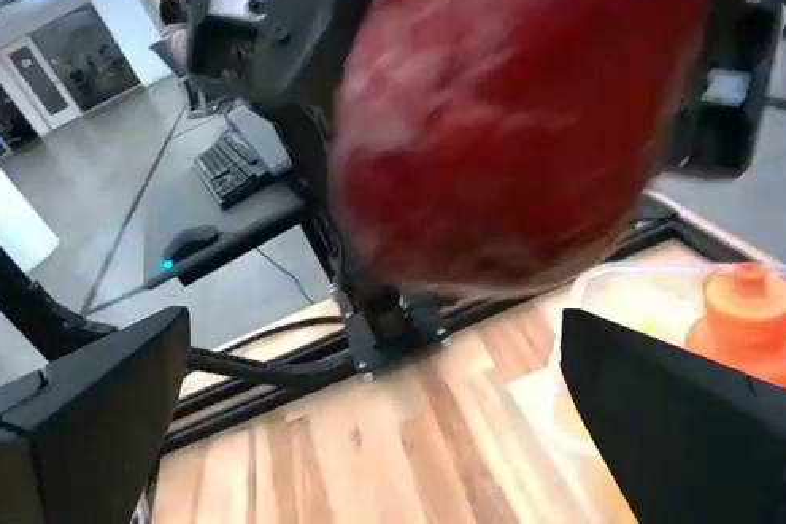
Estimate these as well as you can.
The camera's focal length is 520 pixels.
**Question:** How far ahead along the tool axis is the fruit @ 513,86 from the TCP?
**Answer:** ~5mm

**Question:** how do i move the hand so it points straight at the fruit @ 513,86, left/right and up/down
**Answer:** 25mm to the right / 49mm up

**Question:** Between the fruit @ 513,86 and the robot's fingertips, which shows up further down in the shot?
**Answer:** the robot's fingertips

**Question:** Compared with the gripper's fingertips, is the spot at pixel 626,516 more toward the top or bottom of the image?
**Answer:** bottom

